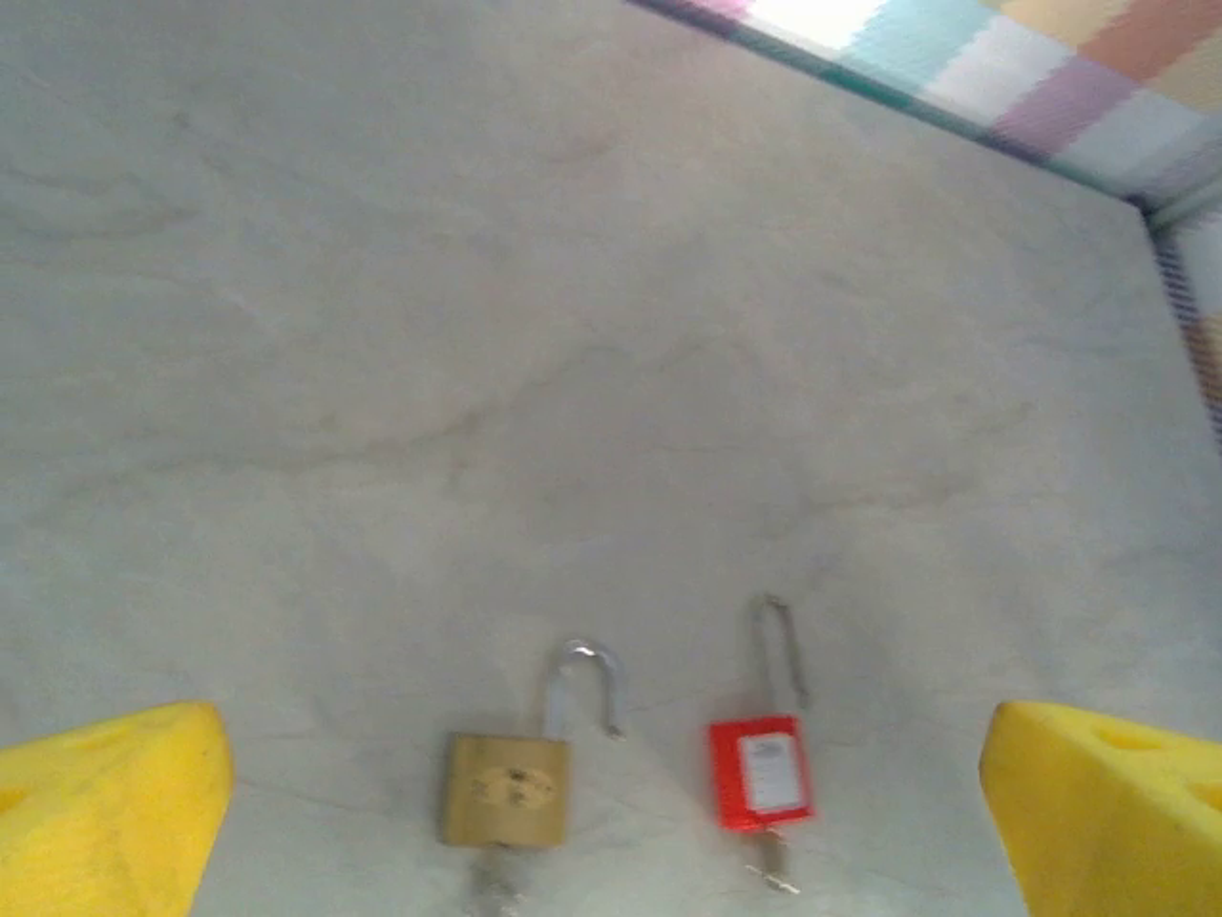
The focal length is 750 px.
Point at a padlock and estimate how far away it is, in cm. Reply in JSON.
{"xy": [760, 772], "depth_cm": 32.9}
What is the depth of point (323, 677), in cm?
28.8
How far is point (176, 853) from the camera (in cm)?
8.4
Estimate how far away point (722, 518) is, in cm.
39.1
